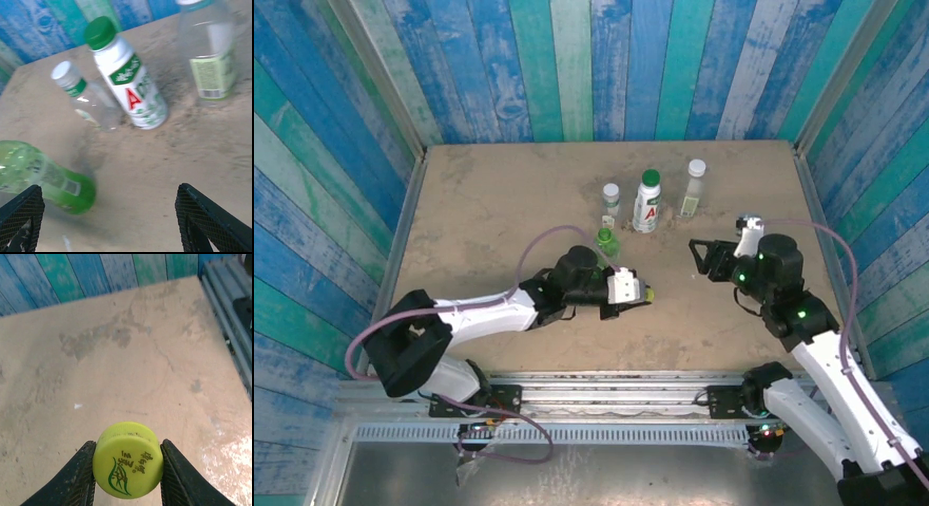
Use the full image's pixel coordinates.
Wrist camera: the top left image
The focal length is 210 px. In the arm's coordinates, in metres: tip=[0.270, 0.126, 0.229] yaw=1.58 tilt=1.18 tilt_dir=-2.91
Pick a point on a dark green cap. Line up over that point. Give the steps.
Dark green cap: at (99, 31)
Where the gripper would land: (198, 246)
Error right in the image ≈ -0.024 m
Error up in the image ≈ 0.200 m
Image right, in the arm's axes = (cos(yaw), sin(yaw)) = (cos(1.58), sin(1.58)) = (-0.009, 1.000)
Image up, in the arm's axes = (-sin(yaw), cos(yaw)) = (-1.000, -0.009)
Move = error right × image right + error up × image up = -0.024 × (-0.009, 1.000) + 0.200 × (-1.000, -0.009) = (-0.200, -0.026) m
New position = tip + move = (0.270, 0.126) + (-0.200, -0.026) = (0.070, 0.100) m
Length of the move = √((-0.200)² + (-0.026)²) = 0.202 m
Lined up already (within 0.02 m)? 0.202 ≥ 0.02, so no
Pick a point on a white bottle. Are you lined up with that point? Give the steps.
White bottle: at (129, 84)
Where the gripper would land: (198, 246)
Error right in the image ≈ -0.022 m
Error up in the image ≈ 0.185 m
Image right, in the arm's axes = (cos(yaw), sin(yaw)) = (cos(1.58), sin(1.58)) = (-0.009, 1.000)
Image up, in the arm's axes = (-sin(yaw), cos(yaw)) = (-1.000, -0.009)
Move = error right × image right + error up × image up = -0.022 × (-0.009, 1.000) + 0.185 × (-1.000, -0.009) = (-0.185, -0.024) m
New position = tip + move = (0.270, 0.126) + (-0.185, -0.024) = (0.085, 0.102) m
Length of the move = √((-0.185)² + (-0.024)²) = 0.187 m
Lined up (within 0.02 m)? 0.187 ≥ 0.02, so no
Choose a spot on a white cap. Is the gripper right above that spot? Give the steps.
White cap: at (63, 71)
Where the gripper would land: (198, 246)
Error right in the image ≈ -0.113 m
Error up in the image ≈ 0.226 m
Image right, in the arm's axes = (cos(yaw), sin(yaw)) = (cos(1.58), sin(1.58)) = (-0.009, 1.000)
Image up, in the arm's axes = (-sin(yaw), cos(yaw)) = (-1.000, -0.009)
Move = error right × image right + error up × image up = -0.113 × (-0.009, 1.000) + 0.226 × (-1.000, -0.009) = (-0.225, -0.115) m
New position = tip + move = (0.270, 0.126) + (-0.225, -0.115) = (0.045, 0.011) m
Length of the move = √((-0.225)² + (-0.115)²) = 0.253 m
Lined up (within 0.02 m)? 0.253 ≥ 0.02, so no
